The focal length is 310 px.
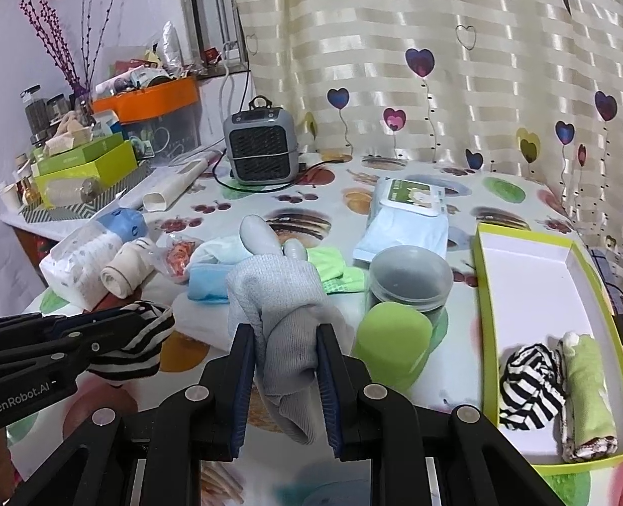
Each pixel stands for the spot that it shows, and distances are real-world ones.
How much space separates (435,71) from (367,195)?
0.337 m

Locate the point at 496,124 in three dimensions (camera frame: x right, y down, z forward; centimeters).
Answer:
(39.4, -26.6, 52.5)

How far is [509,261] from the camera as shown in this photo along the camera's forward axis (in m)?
0.321

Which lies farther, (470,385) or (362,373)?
(470,385)

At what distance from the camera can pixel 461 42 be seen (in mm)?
434

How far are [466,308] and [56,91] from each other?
4.436 feet

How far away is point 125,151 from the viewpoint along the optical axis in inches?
24.05

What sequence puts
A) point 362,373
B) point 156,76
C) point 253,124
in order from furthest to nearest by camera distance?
point 156,76
point 253,124
point 362,373

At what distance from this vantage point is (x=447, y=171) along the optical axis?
55.1 cm

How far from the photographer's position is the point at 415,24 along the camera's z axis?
46.7 centimetres

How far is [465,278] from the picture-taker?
1.018 feet

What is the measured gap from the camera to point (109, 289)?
30.8 cm

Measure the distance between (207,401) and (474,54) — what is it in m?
0.661

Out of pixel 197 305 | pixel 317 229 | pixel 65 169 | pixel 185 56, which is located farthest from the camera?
pixel 185 56

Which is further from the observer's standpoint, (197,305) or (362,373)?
(197,305)

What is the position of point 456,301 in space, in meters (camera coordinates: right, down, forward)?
(0.147, 0.048, 0.285)

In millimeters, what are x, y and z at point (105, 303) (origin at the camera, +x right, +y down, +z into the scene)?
(-243, 61, 305)

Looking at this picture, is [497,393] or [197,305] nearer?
[497,393]

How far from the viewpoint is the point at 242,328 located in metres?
0.114

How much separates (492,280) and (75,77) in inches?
45.80

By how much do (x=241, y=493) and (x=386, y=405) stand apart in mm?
155

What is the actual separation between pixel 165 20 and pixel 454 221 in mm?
872

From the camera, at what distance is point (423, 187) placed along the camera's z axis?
35.0cm
